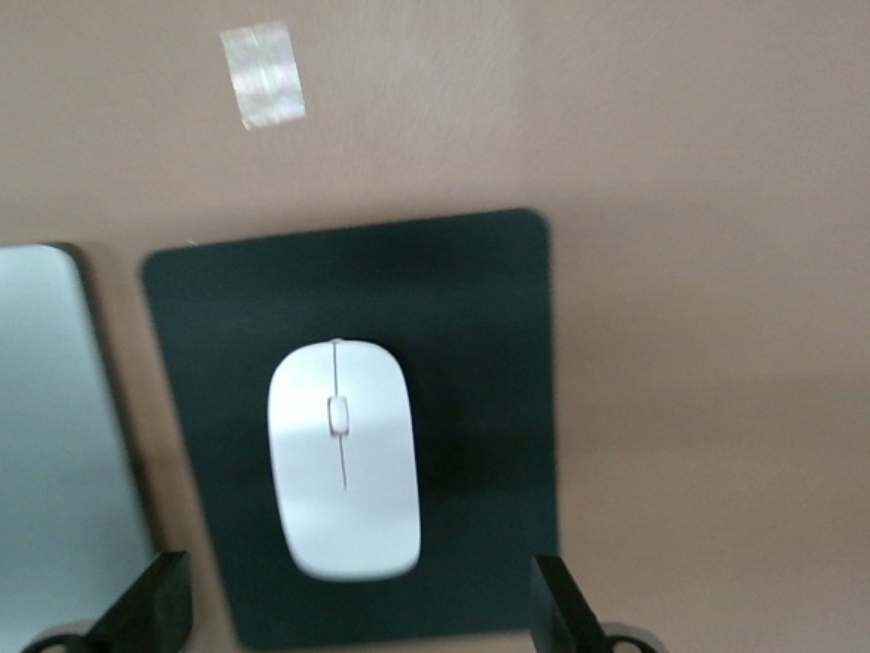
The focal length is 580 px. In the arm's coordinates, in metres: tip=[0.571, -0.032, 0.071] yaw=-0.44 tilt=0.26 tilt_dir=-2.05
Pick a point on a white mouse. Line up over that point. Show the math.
White mouse: at (339, 406)
Spot straight below the gripper: (376, 423)
Offset right in the image ≈ -0.015 m
Offset up in the image ≈ 0.009 m
Image right, in the arm's axes = (cos(yaw), sin(yaw)) = (cos(-0.44), sin(-0.44)) = (0.905, -0.426)
Image up, in the arm's axes = (-sin(yaw), cos(yaw)) = (0.426, 0.905)
Move = offset right × image right + offset up × image up = -0.015 × (0.905, -0.426) + 0.009 × (0.426, 0.905) = (-0.010, 0.015) m
Target = tip + move = (0.571, -0.032) + (-0.010, 0.015) = (0.561, -0.017) m
Distance to move = √((-0.010)² + 0.015²) = 0.018 m
Lined up already (within 0.02 m)? 0.018 < 0.02, so yes
